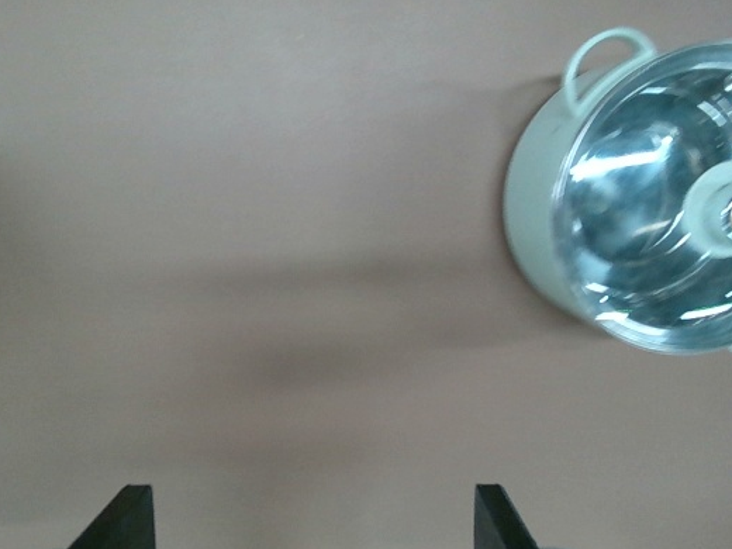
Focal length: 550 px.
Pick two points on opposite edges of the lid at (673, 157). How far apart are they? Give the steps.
True size ≈ 23.3 cm
Endpoints: (673, 52), (673, 352)
Size in the image = 352 - 52 = 300 px
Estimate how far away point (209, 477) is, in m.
0.604
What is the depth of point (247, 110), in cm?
51.4
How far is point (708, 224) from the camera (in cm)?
38.0
